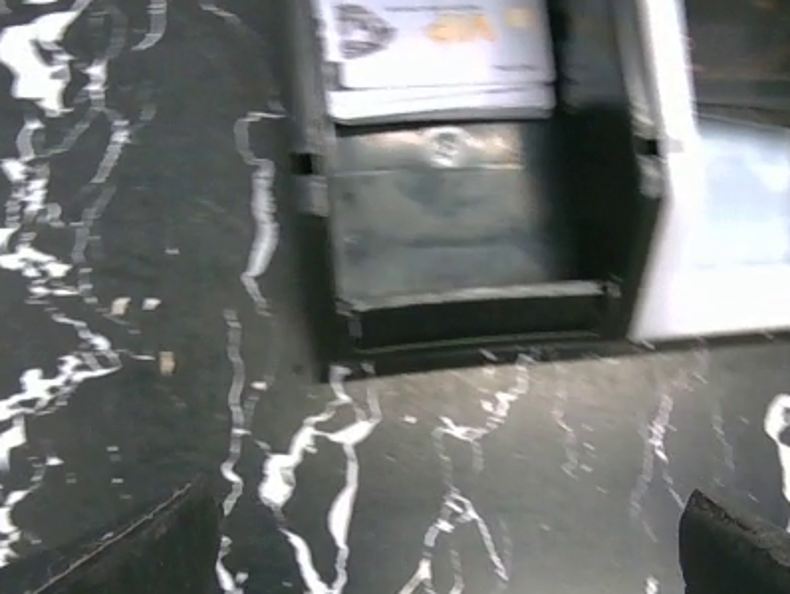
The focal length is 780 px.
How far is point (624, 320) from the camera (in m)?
0.292
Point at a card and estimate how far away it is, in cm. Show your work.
Pixel: (415, 22)
Edges: (331, 25), (547, 20)
Size in pixels = √((547 - 331)² + (25 - 20)²) = 216 px
Real size ≈ 8.9 cm
Depth = focal length · real size / size in pixels = 780 · 8.9 / 216 = 32.1 cm
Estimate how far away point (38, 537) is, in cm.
29.4
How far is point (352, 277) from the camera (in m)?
0.315
